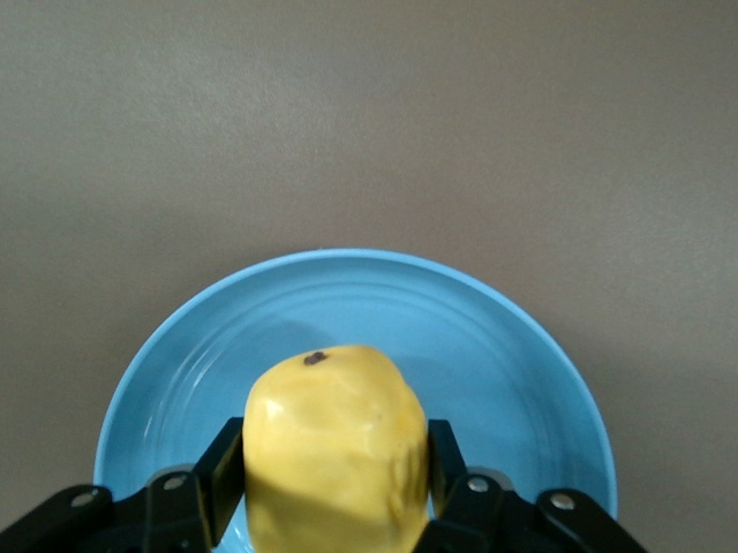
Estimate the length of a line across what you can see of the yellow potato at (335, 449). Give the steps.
Physical size: about 5.3 cm
Opposite edges: (243, 449), (427, 449)
Size in the image = 427 - 243 = 184 px
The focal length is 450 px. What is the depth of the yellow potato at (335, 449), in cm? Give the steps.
Distance = focal length * physical size / size in the image = 450 * 5.3 / 184 = 13.0 cm
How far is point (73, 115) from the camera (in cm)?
18.5
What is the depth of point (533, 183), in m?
0.182
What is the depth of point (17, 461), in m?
0.198
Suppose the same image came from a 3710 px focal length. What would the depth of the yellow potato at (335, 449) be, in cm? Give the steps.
Distance = focal length * physical size / size in the image = 3710 * 5.3 / 184 = 106.9 cm
